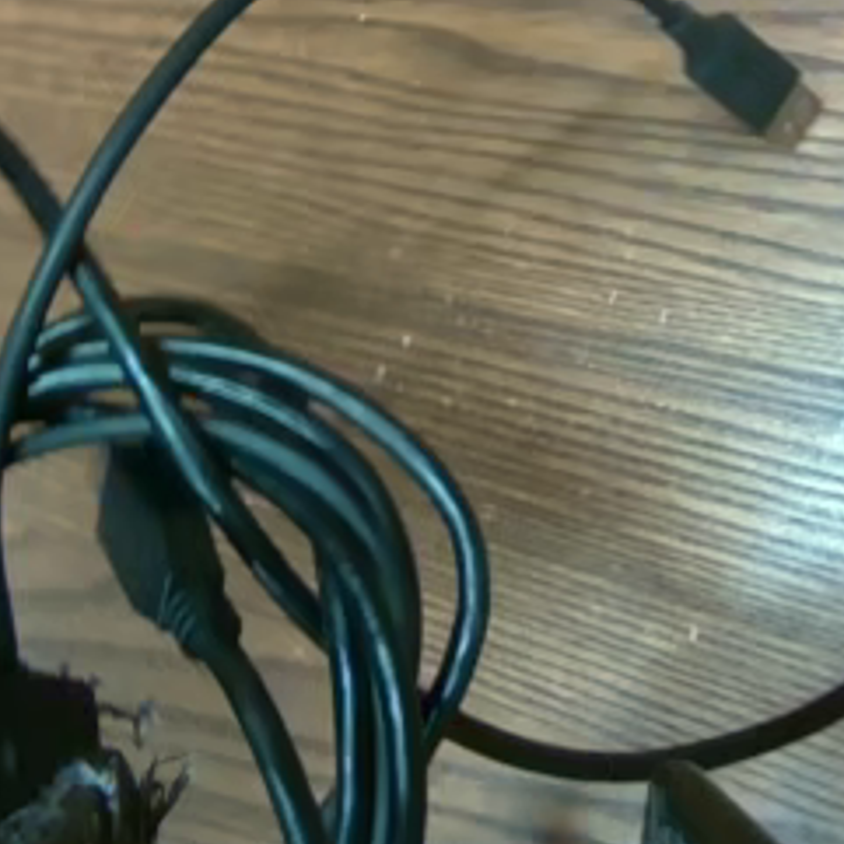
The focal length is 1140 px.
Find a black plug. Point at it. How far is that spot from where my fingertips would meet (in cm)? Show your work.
Where the fingertips would meet: at (408, 817), depth ~ 9.5 cm
Black plug: at (744, 71), depth ~ 24.9 cm
Forward = object depth - fingertip depth = 24.9 - 9.5 = 15.4 cm
Right of the fingertips ~ 7.3 cm
Down from the fingertips ~ -10.7 cm
Straight-line distance = sqrt(forward**2 + right**2 + down**2) = sqrt(15.4**2 + 7.3**2 + (-10.7)**2) = 20.1 cm
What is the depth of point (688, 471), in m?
0.249
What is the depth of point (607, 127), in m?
0.265
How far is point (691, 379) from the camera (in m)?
0.250
